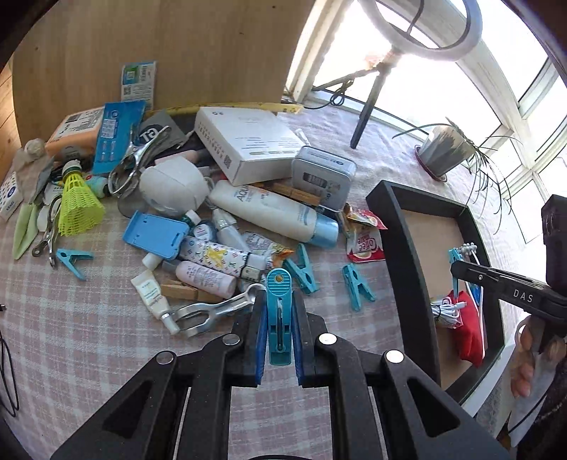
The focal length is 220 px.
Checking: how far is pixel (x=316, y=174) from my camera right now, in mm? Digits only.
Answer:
222
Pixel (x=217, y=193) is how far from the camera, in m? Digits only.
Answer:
0.210
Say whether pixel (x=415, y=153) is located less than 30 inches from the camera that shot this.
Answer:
yep
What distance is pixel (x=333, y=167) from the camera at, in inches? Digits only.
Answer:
8.1
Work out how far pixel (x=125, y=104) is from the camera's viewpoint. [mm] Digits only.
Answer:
207
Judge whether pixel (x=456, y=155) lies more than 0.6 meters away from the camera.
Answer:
nope
